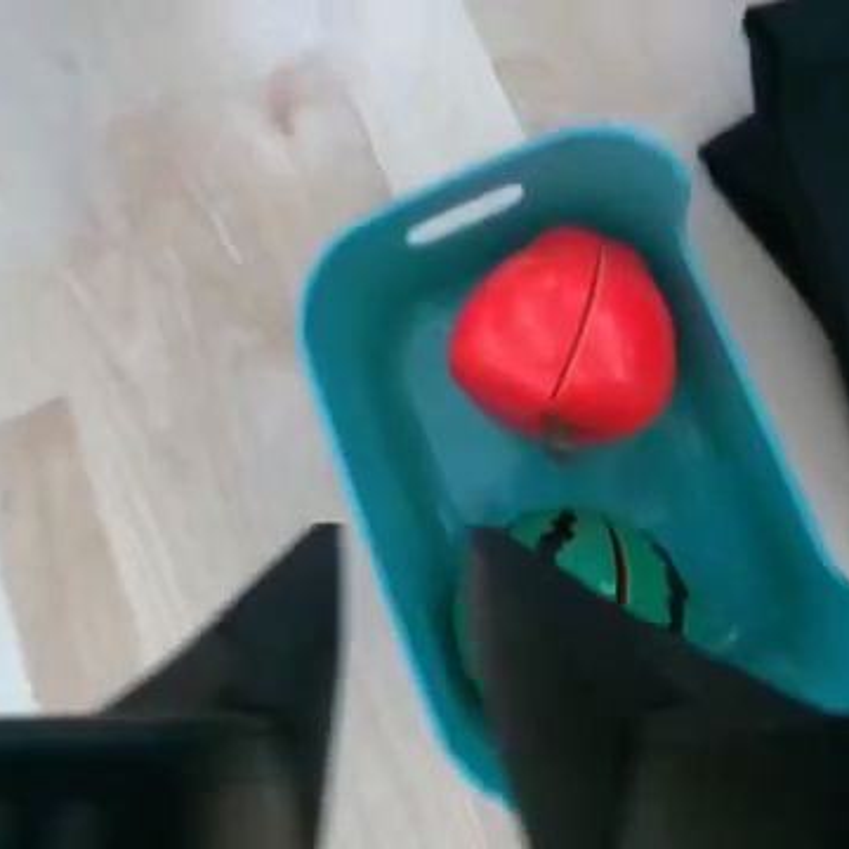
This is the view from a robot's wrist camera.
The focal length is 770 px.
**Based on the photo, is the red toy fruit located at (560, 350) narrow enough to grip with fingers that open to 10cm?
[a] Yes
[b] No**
a

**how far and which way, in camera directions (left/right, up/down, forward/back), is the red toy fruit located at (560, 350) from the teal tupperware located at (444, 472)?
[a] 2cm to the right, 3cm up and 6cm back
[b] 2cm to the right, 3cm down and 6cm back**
a

